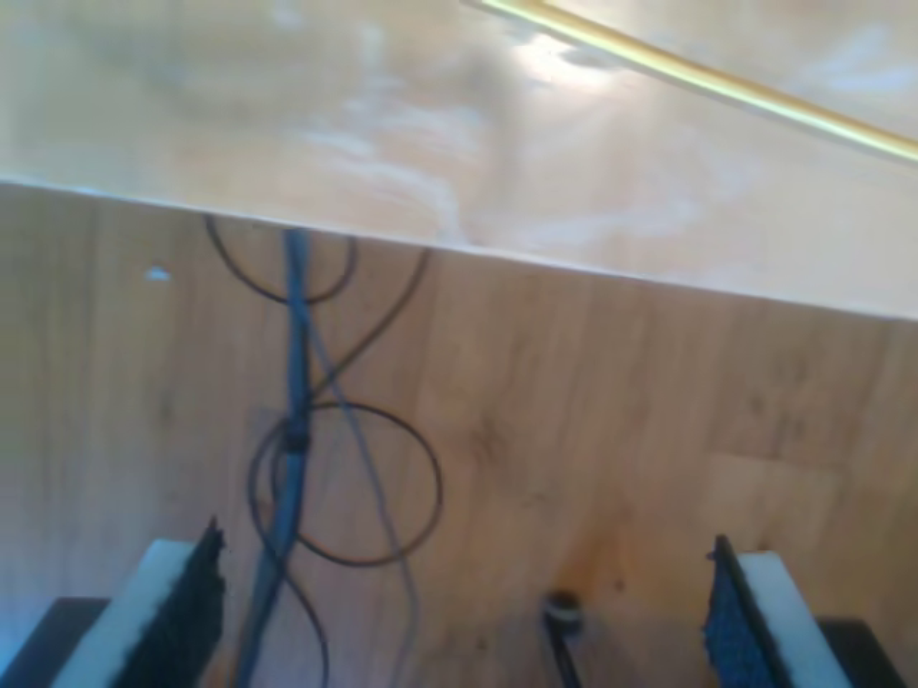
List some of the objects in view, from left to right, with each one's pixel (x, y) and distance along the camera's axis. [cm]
black cable: [273, 436], 109.3 cm
blue cable: [281, 535], 114.2 cm
black cable: [342, 283], 103.8 cm
black cable: [363, 344], 106.6 cm
black cable: [433, 519], 115.8 cm
gold metal rod: [562, 23], 27.5 cm

